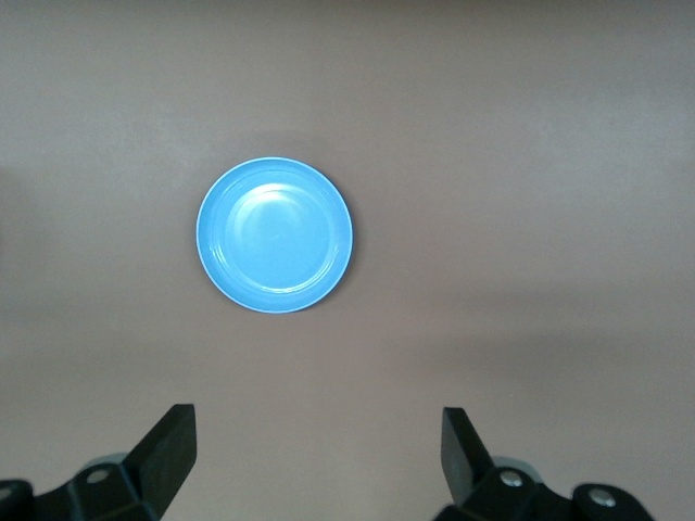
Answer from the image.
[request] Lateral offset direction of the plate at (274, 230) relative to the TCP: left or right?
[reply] I'm going with left.
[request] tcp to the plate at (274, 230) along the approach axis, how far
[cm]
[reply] Looks like 39.4 centimeters.
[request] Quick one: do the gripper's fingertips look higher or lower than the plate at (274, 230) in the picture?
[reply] The gripper's fingertips are lower in the picture.
